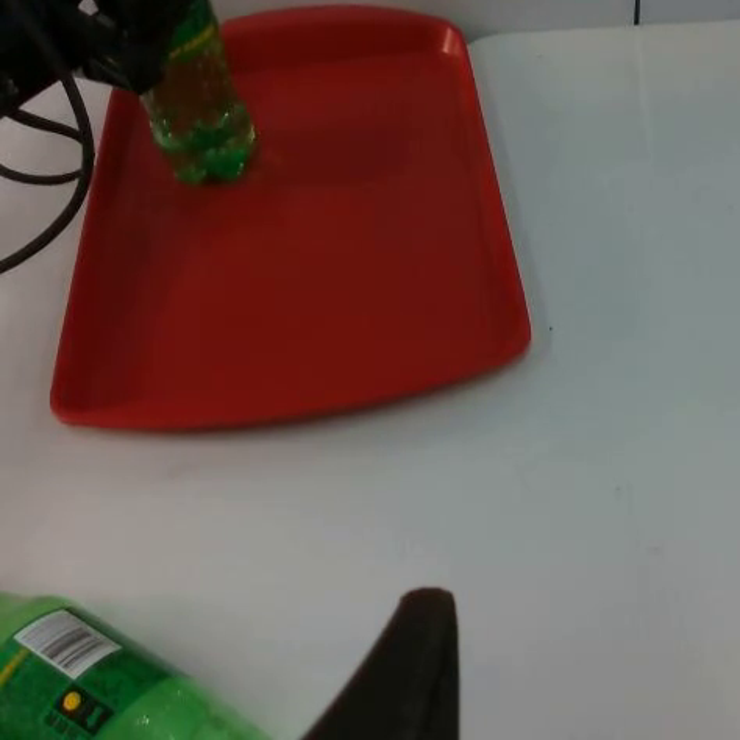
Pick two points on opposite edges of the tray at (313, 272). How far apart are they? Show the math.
Real span ≈ 25.7 cm
Edge pixels: (76, 256), (495, 176)
Span in the image = sqrt((495 - 76)^2 + (256 - 176)^2) = 427 px
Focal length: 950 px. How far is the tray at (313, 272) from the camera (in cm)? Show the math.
Depth = focal length * real span / span in the image = 950 * 25.7 / 427 = 57.2 cm
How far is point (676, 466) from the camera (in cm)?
46.3
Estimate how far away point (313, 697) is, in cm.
40.2
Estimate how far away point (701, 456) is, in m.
0.465
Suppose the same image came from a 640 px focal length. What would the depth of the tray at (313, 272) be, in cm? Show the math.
Depth = focal length * real span / span in the image = 640 * 25.7 / 427 = 38.5 cm
